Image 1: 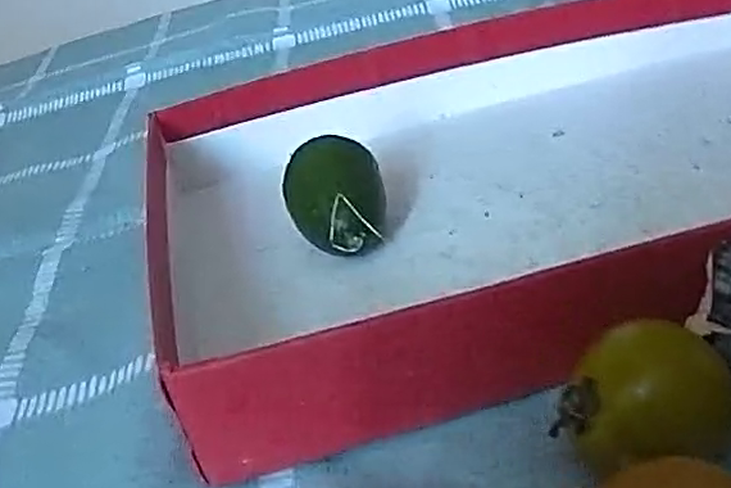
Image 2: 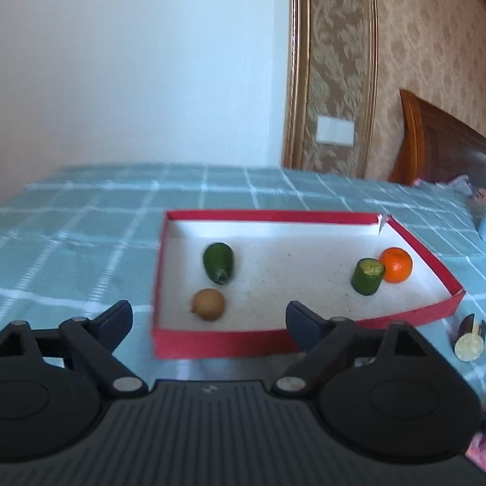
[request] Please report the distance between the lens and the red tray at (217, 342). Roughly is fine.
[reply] Around 7 inches.
